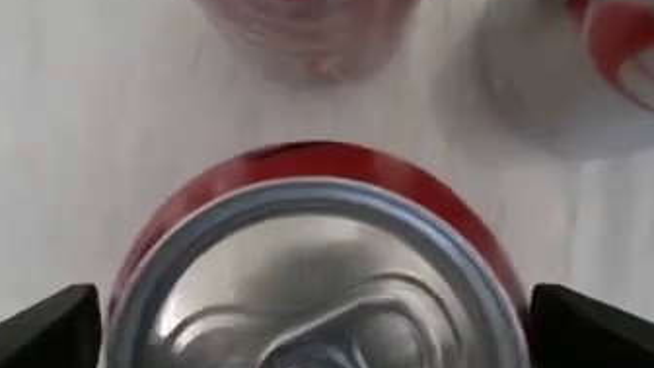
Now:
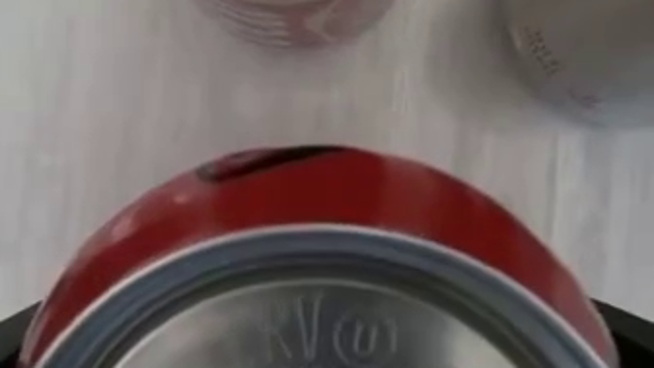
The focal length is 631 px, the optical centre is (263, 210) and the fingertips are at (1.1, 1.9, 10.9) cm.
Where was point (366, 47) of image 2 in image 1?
[374, 86]
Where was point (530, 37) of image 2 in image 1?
[506, 81]
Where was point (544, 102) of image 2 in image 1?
[517, 131]
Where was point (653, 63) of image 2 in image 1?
[585, 98]
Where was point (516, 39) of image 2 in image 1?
[496, 82]
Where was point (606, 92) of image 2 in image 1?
[561, 123]
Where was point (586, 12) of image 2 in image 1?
[539, 59]
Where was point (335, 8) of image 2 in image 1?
[344, 55]
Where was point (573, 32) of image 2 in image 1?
[532, 74]
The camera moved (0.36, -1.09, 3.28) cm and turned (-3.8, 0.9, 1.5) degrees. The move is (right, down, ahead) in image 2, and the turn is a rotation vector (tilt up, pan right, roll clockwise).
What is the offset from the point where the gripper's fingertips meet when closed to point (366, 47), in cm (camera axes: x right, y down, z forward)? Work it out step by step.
Same point in image 1: (374, 86)
Lens distortion: small
With the camera's turn undone = (374, 86) rotated by (3.8, -0.9, -1.5) degrees = (362, 39)
Disparity in y = 39 - 47 = -8 px, too small to triangulate
Depth by eye ≈ 16.4 cm
Right of the camera = (x - centre x) · depth / focal length = (366 - 263) · 16.4 / 631 = 2.7 cm
Down from the camera = (y - centre y) · depth / focal length = (47 - 210) · 16.4 / 631 = -4.2 cm
Offset = (right, down, depth) - fingertips = (2.7, -4.2, 16.4) - (1.1, 1.9, 10.9) = (1.6, -6.1, 5.5) cm
Would the fingertips close on that exact spot? no
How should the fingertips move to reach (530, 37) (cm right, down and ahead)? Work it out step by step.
Same point in image 1: (506, 81)
Lens distortion: small
With the camera's turn undone = (506, 81) rotated by (3.8, -0.9, -1.5) degrees = (494, 31)
Disparity in x = 494 - 530 = -36 px
Pixels from centre = 494 - 263 = 231 px
Depth = (focal length · move right - pixels from centre · move ahead) / disparity = (631 · 0.36 - 231 · 3.28) / (-36) = (227.16 - 757.68) / (-36) = -530.52 / (-36) = 14.7 cm
Right of the camera = (x - centre x) · depth / focal length = (530 - 263) · 14.7 / 631 = 6.2 cm
Down from the camera = (y - centre y) · depth / focal length = (37 - 210) · 14.7 / 631 = -4.0 cm
Offset = (right, down, depth) - fingertips = (6.2, -4.0, 14.7) - (1.1, 1.9, 10.9) = (5.1, -5.9, 3.8) cm
Would the fingertips close on that exact spot? no
